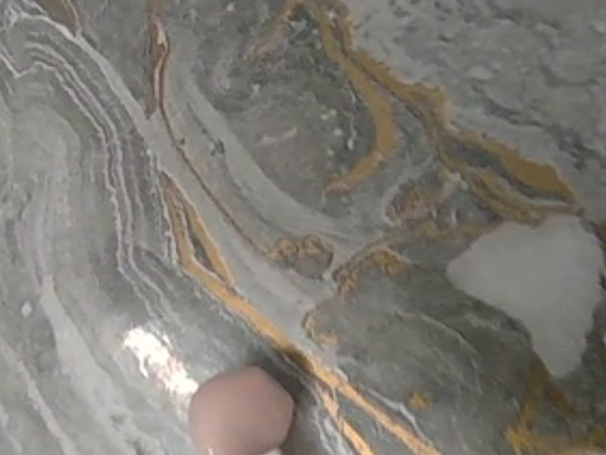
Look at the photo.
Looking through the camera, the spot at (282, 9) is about 5.2 in away.
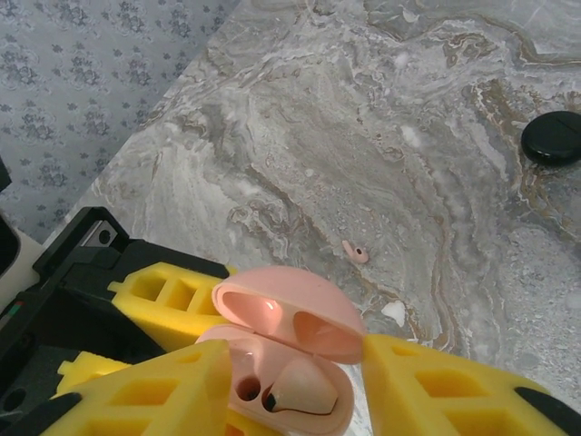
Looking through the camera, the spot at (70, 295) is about 5.1 in away.
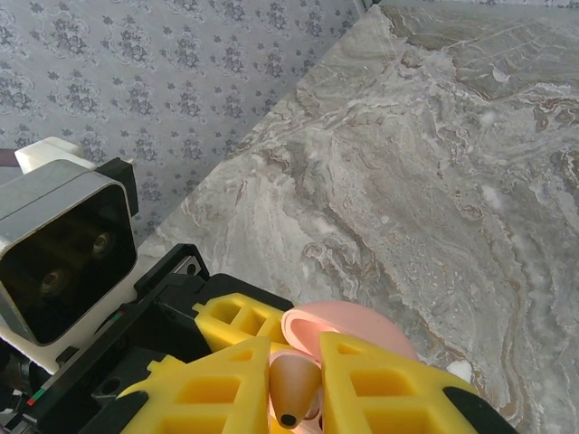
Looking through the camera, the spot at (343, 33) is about 29.4 in away.
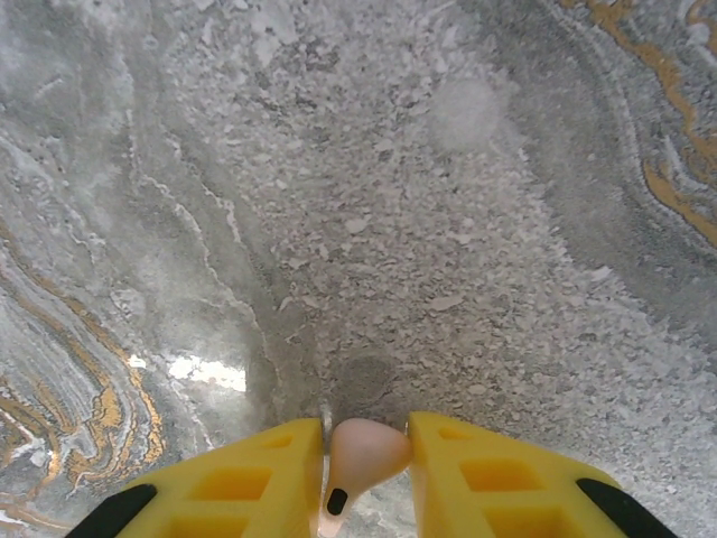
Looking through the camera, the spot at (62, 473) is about 4.0 in away.
